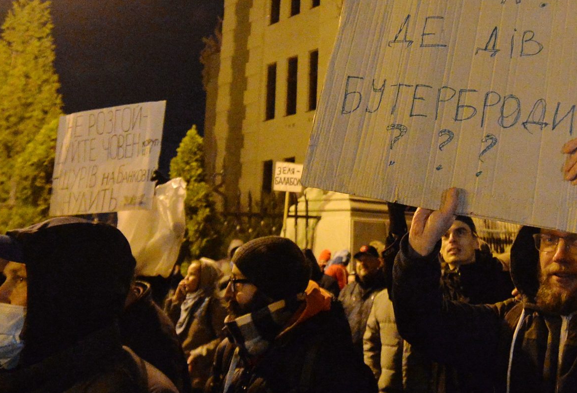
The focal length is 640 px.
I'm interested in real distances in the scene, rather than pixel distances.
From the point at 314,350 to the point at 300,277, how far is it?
0.43m

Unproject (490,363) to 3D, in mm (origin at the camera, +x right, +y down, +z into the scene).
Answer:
(859, 693, 2762)

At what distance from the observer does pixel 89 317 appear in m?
2.14

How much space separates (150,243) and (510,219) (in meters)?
3.73

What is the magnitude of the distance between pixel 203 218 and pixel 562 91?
18630 millimetres

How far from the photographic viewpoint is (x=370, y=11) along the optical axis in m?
2.42

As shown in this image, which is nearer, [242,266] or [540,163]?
[540,163]

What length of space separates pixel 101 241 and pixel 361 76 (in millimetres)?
1086

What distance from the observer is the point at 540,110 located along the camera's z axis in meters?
2.11

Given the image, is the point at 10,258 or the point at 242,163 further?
the point at 242,163

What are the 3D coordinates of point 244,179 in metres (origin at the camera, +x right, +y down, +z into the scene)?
(-1.67, -0.73, 25.37)

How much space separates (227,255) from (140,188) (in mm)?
11417

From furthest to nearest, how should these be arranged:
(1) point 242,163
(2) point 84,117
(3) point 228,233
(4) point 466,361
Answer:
(1) point 242,163 > (3) point 228,233 > (2) point 84,117 > (4) point 466,361

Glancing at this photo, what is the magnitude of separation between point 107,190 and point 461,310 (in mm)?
3540

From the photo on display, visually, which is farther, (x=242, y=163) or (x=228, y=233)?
(x=242, y=163)

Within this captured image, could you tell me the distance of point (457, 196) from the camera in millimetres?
2144

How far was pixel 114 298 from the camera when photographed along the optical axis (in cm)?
220

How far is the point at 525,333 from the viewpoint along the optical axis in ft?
8.24

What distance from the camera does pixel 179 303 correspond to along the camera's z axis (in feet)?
24.6

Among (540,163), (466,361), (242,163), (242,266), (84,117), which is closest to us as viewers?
(540,163)

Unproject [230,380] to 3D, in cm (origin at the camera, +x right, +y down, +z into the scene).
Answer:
(-27, 88, 330)

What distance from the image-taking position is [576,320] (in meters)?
2.35

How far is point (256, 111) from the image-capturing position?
25.4 m
